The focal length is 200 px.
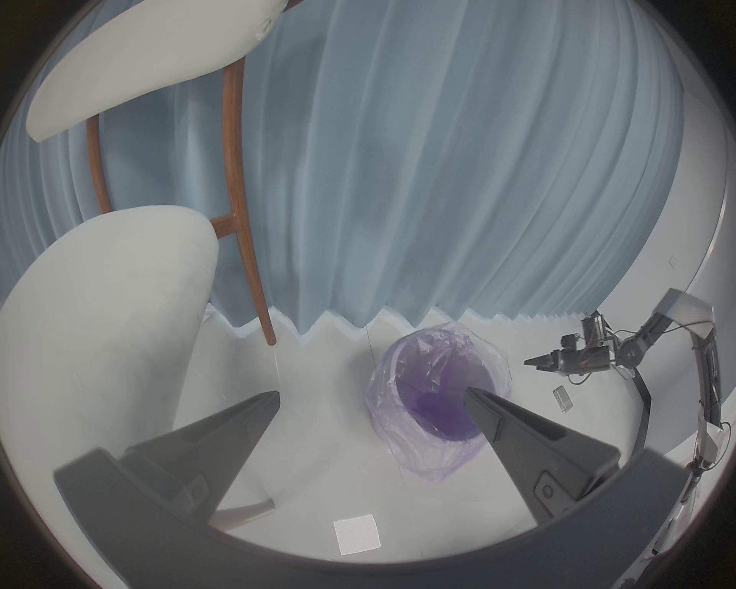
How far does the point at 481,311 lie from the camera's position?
78.6 cm

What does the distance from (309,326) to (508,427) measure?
1.936 ft

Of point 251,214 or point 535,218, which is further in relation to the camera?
point 535,218

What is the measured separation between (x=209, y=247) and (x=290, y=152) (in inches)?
8.25

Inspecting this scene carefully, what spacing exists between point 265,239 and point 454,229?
1.438 ft

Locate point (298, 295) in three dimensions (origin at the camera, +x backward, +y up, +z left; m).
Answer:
(-0.468, -0.002, 0.168)

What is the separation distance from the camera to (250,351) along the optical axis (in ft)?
1.691

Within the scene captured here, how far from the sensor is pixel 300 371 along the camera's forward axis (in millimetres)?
514

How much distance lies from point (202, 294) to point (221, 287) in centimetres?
34.0

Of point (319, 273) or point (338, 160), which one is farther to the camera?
point (319, 273)

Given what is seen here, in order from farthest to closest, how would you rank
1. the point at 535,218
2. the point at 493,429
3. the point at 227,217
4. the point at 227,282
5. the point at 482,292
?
the point at 482,292, the point at 535,218, the point at 227,282, the point at 227,217, the point at 493,429

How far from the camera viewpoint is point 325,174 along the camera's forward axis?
314 mm

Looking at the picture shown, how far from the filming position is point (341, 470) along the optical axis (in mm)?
353

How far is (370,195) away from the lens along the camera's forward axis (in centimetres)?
36.5

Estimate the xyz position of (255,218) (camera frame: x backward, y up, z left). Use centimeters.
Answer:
(-36.1, 15.7, 23.1)

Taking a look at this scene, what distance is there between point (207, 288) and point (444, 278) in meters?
0.512

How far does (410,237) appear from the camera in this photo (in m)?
0.525

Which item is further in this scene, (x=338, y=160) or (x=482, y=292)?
(x=482, y=292)

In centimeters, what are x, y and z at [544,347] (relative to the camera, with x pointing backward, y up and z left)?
(-77.9, -26.7, -89.4)

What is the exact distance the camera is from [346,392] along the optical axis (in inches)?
19.70

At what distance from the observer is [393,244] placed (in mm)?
424

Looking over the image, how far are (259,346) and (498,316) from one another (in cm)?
103.1

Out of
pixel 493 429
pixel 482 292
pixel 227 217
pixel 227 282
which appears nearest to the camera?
pixel 493 429
